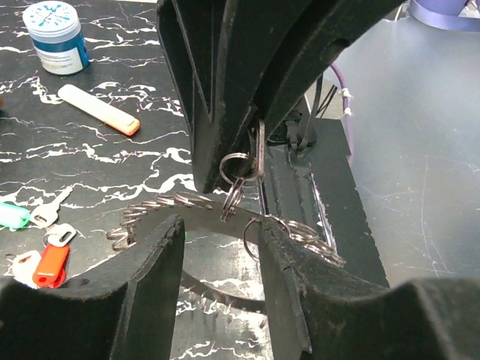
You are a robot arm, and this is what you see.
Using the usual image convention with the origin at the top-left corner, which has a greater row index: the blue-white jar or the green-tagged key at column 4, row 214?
The green-tagged key.
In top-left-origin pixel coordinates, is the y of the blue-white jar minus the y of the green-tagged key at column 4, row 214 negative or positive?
Negative.
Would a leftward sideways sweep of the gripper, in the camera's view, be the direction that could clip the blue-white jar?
Yes.
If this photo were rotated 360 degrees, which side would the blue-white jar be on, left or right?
Left.
